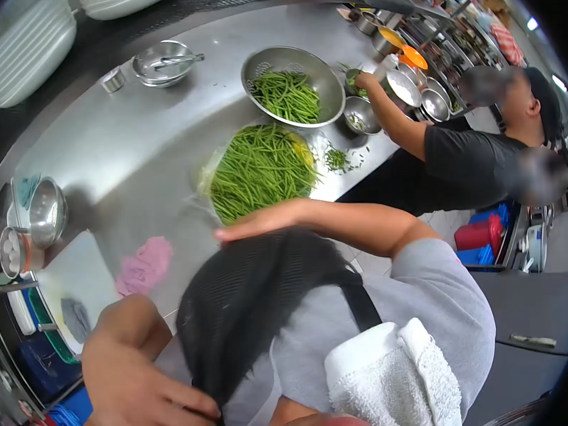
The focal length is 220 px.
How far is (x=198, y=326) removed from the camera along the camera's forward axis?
18.2 centimetres

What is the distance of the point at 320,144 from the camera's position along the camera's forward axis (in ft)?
2.217

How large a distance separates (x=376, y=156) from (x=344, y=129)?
0.162m

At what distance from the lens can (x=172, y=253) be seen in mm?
569

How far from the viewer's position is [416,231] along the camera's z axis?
31.9cm

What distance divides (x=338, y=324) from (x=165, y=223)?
0.555 meters

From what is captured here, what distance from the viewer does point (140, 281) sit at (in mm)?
515

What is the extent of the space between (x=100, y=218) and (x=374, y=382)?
788mm

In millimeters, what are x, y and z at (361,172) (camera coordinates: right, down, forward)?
(283, -146, 753)

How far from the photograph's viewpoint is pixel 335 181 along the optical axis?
724 mm

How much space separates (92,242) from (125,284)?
0.188 m

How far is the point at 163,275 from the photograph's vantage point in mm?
549

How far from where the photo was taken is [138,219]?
54.1 cm

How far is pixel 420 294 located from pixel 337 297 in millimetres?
87

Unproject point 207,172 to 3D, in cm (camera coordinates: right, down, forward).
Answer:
(-19.3, -10.3, 52.8)

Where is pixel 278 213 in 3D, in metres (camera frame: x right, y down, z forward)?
(-0.008, 0.000, 0.306)

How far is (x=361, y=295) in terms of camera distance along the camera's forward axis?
206 mm
